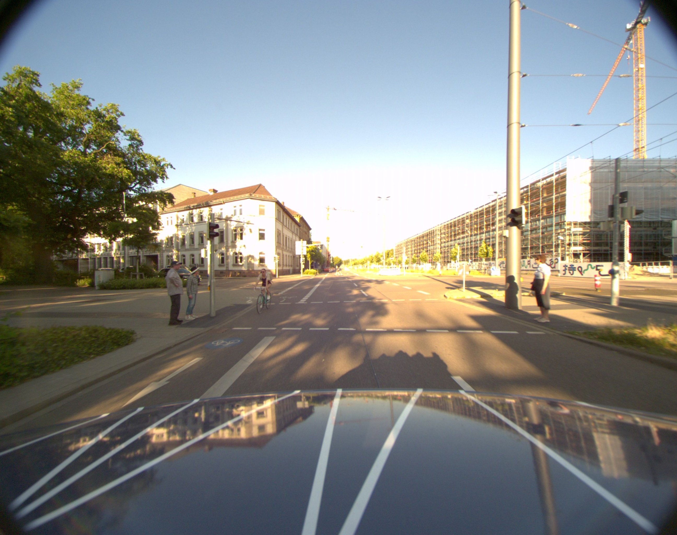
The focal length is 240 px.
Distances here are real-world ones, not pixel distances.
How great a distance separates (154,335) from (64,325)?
3.23m

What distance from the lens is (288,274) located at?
44.8 metres

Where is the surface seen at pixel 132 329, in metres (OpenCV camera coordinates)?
(-5.75, 1.66, 6.60)

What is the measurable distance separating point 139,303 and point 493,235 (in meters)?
78.0

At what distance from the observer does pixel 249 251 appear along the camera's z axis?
118 ft

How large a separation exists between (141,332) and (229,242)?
3432cm

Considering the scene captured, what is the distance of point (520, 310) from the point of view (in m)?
7.55

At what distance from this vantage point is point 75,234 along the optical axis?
2304cm

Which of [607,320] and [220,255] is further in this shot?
[220,255]

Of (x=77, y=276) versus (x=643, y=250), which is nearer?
(x=77, y=276)

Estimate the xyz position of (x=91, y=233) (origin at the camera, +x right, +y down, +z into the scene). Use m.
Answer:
(-26.85, -3.94, 25.73)

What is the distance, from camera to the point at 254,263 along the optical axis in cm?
3608

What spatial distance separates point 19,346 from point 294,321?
5209mm

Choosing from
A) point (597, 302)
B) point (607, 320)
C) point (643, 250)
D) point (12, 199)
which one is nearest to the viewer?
point (607, 320)

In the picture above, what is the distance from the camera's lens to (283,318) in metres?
8.12

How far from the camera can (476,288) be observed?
15243 mm

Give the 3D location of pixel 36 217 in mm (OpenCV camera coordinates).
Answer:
(-28933, -5031, 22697)

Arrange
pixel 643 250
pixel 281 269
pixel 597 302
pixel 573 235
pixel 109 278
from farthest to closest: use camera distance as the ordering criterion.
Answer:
pixel 573 235 → pixel 643 250 → pixel 281 269 → pixel 109 278 → pixel 597 302

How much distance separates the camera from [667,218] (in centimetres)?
4485

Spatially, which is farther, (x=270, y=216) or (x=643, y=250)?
(x=643, y=250)

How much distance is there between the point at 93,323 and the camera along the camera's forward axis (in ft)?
23.8

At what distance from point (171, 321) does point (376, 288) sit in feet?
40.6

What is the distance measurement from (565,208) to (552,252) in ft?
29.8
